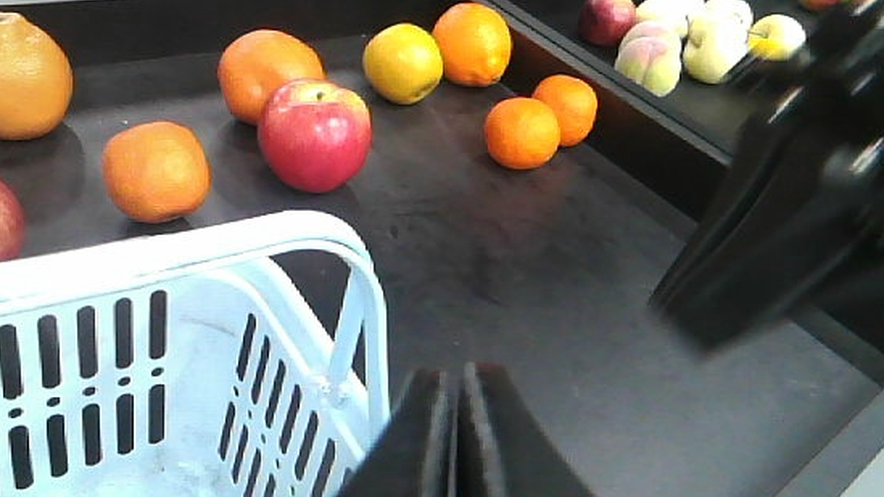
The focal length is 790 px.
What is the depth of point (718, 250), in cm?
24.8
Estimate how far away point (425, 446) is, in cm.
9.1
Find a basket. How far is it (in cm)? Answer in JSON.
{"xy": [158, 377], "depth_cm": 42.3}
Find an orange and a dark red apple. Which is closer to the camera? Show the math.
Orange: at (155, 160), depth ≈ 57.5 cm
Dark red apple: at (609, 10), depth ≈ 109.9 cm
Compare the depths: 57.5 < 109.9
Closer: orange
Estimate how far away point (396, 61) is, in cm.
80.8
